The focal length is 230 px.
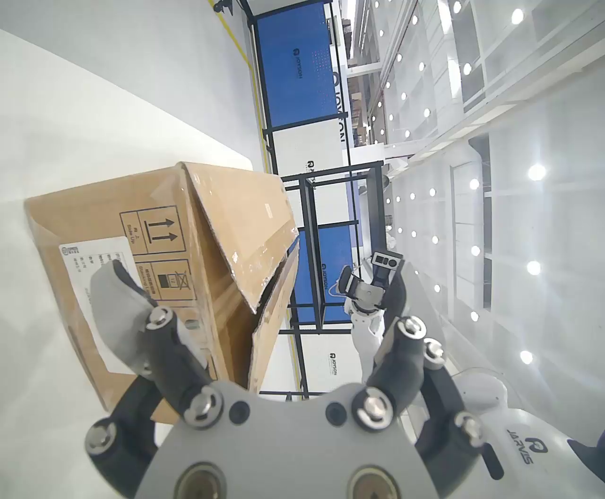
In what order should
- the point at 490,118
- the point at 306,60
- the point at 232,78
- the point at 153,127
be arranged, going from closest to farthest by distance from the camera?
the point at 153,127 < the point at 232,78 < the point at 306,60 < the point at 490,118

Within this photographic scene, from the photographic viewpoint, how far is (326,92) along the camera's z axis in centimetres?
288.3

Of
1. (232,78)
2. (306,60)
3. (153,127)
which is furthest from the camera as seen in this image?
(306,60)

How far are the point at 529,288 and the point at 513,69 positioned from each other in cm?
291.1

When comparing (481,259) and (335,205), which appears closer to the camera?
(335,205)

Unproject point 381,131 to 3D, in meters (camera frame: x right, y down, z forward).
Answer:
(2.001, -2.653, 4.828)

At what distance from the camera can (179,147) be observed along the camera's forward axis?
383 millimetres

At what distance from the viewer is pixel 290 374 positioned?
318.1 centimetres

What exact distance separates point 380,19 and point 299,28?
243.2 centimetres

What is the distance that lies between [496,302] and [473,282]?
1.999 feet

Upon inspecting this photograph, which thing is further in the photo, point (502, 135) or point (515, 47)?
point (502, 135)

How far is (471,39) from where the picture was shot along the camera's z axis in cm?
299.0

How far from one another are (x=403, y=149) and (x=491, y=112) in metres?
1.488

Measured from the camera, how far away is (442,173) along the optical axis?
181.29 inches

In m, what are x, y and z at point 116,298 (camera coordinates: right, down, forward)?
(-0.067, 0.017, 0.085)

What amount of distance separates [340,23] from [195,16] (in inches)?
93.38

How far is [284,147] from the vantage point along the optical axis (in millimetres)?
3094

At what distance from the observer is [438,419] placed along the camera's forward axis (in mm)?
70

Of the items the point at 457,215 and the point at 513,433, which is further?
the point at 457,215

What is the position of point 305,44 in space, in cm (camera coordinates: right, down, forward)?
(20.7, -272.9, 281.3)

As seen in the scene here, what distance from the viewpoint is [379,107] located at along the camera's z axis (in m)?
4.640

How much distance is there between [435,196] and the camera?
185.73 inches

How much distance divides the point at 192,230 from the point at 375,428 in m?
0.139
